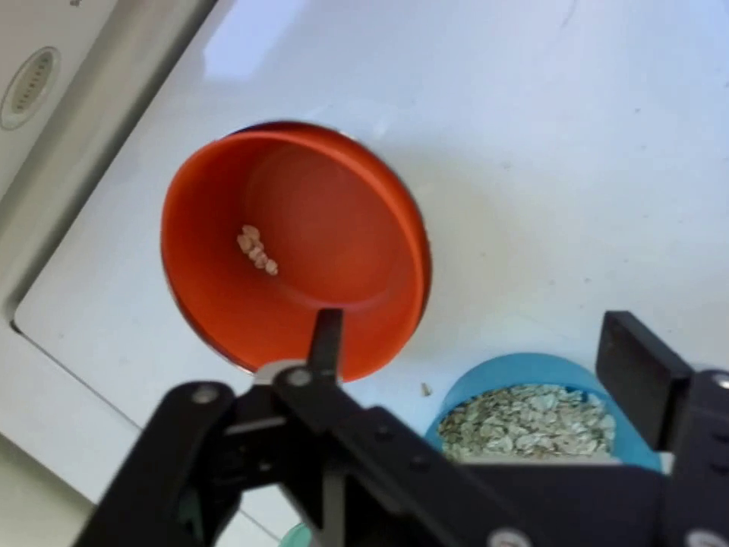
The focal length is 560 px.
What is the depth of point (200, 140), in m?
0.292
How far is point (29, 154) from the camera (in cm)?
30.5
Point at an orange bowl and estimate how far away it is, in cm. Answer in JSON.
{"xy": [285, 179], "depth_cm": 28.5}
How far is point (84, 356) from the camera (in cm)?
36.4
